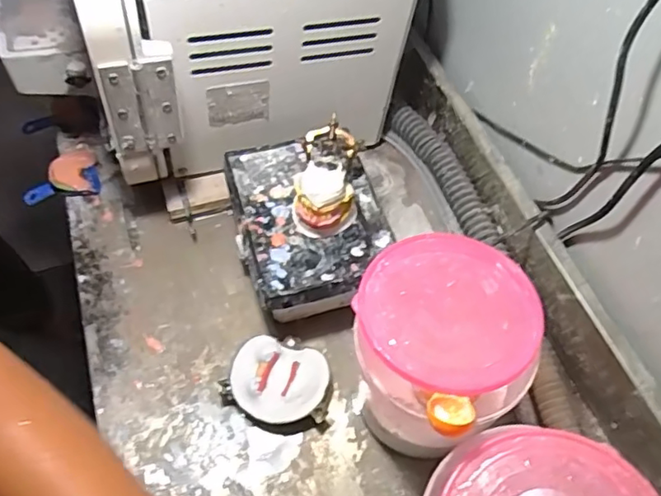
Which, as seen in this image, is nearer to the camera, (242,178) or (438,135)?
(242,178)

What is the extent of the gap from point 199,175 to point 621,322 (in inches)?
20.53

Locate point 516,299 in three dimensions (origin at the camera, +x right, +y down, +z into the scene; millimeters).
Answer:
(163, 45, 502)

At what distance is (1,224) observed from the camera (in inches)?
66.61

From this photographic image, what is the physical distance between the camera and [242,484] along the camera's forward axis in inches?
22.53

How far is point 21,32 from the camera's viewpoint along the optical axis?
2.124ft

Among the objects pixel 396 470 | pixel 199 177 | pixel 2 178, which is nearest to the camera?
pixel 396 470

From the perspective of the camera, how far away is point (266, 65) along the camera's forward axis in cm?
62.2

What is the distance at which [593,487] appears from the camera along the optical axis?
1.340 ft

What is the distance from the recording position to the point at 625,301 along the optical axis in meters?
0.567

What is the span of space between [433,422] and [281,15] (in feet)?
1.342

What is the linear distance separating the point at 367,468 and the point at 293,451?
0.077 m

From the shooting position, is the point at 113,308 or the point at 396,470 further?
the point at 113,308

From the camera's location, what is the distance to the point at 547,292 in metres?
0.635

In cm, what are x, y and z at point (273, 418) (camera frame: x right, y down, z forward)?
(-5.8, 17.4, 58.2)

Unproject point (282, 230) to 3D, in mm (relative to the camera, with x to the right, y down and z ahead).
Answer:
(-53, -20, 630)

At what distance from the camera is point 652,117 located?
471 mm

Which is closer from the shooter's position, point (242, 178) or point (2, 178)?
point (242, 178)

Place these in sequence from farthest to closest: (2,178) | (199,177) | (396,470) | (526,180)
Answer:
(2,178), (199,177), (526,180), (396,470)

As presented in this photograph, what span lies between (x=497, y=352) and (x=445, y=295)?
6.6cm

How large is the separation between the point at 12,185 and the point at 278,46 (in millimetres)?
1376

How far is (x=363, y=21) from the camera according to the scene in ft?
1.993

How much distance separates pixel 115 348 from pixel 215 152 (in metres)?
0.259
